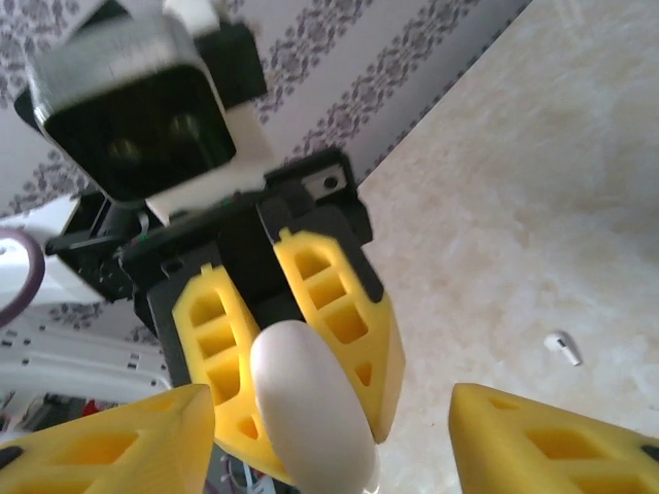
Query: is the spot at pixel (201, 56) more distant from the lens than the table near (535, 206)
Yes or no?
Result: no
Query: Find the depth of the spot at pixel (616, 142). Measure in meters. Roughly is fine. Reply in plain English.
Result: The spot at pixel (616, 142) has a depth from the camera of 0.42m.
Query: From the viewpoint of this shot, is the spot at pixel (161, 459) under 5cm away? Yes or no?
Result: no
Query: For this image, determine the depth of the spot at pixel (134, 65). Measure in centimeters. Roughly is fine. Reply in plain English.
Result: Measured from the camera, the spot at pixel (134, 65) is 9cm away.
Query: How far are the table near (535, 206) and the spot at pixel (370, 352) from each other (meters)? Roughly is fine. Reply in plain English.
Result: The Euclidean distance from the table near (535, 206) to the spot at pixel (370, 352) measures 0.40m.
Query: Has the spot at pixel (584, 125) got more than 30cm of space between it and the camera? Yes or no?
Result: yes
